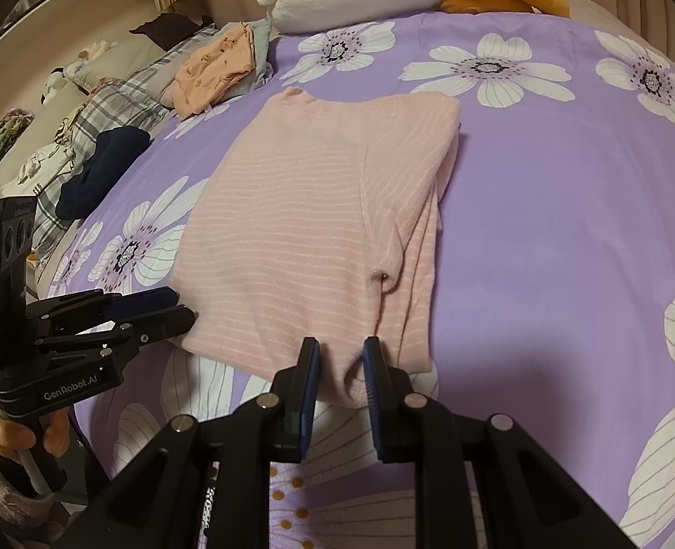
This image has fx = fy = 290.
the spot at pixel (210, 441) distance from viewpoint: 64 mm
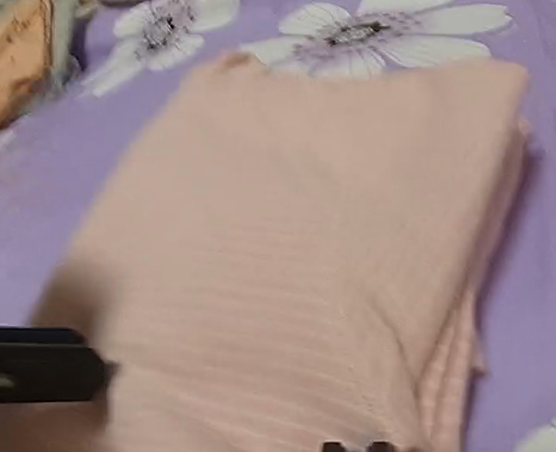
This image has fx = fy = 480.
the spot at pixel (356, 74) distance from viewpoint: 314 mm
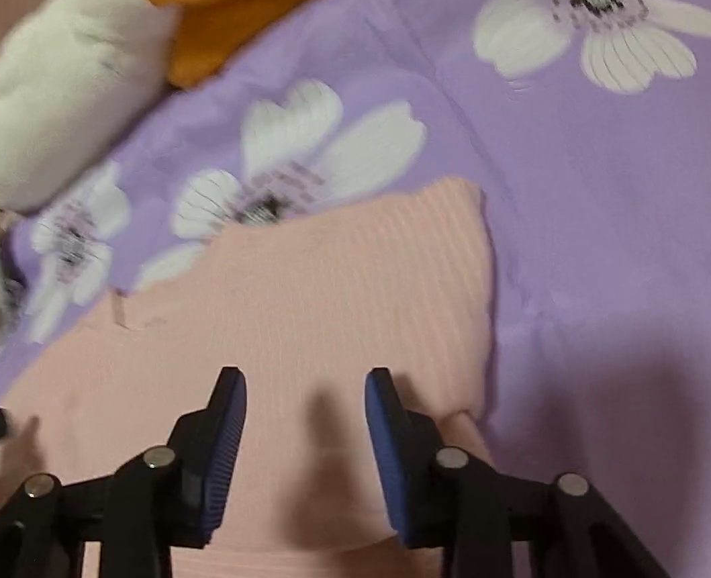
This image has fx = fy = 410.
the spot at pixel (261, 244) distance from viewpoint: 247 mm
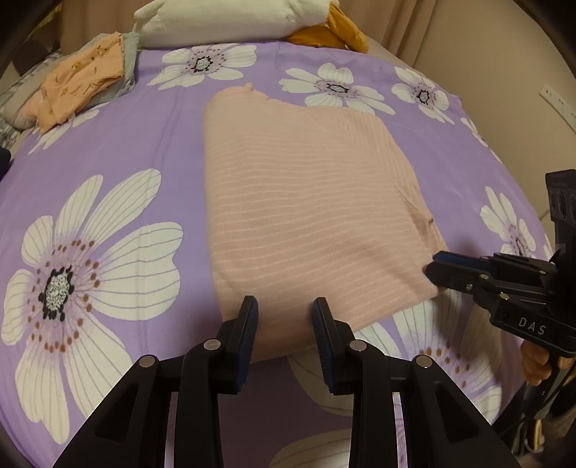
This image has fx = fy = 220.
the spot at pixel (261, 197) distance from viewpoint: 139 mm
